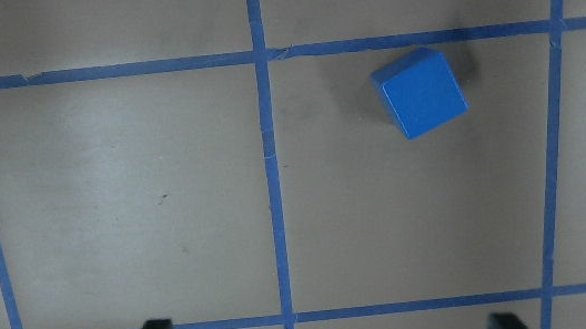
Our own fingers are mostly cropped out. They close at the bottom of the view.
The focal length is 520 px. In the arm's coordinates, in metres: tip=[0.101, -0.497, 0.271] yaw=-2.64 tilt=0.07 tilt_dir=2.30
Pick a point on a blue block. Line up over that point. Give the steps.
Blue block: at (421, 92)
Spot straight below the gripper: (297, 150)
Error right in the image: about 0.087 m
Error up in the image: about 0.051 m
Image right, in the arm's axes = (cos(yaw), sin(yaw)) = (cos(-2.64), sin(-2.64)) = (-0.877, -0.481)
Image up, in the arm's axes = (-sin(yaw), cos(yaw)) = (0.481, -0.877)
Move = error right * image right + error up * image up = 0.087 * (-0.877, -0.481) + 0.051 * (0.481, -0.877) = (-0.052, -0.087) m
Goal = tip + move = (0.101, -0.497) + (-0.052, -0.087) = (0.049, -0.584) m
Distance to move = sqrt((-0.052)^2 + (-0.087)^2) = 0.101 m
Already lined up (within 0.02 m)? 0.101 >= 0.02, so no
